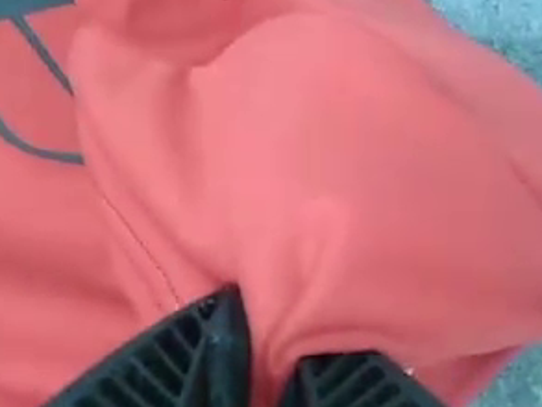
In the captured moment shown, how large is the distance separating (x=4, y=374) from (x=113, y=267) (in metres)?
0.033

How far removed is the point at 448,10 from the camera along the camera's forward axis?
0.232 m

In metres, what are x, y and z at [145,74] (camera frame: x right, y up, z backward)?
(-0.027, 0.027, -0.178)

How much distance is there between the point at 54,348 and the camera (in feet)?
0.630

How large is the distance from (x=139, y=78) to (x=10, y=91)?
0.121 feet

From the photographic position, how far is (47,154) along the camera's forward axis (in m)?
0.195

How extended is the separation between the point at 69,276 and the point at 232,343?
0.080 metres

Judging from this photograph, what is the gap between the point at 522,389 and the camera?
0.230 metres

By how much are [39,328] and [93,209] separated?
0.029m

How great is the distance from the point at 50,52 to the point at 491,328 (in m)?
0.119

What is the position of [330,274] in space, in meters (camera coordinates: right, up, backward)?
(0.009, -0.011, -0.130)

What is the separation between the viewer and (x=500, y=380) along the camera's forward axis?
22.9 cm

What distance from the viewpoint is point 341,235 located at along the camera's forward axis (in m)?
0.134

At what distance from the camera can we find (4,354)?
0.191 meters

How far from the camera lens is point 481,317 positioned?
0.141 meters

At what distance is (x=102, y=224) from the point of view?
0.192 m

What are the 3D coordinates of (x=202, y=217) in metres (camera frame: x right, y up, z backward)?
(-0.012, -0.003, -0.154)

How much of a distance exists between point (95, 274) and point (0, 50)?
2.21 inches
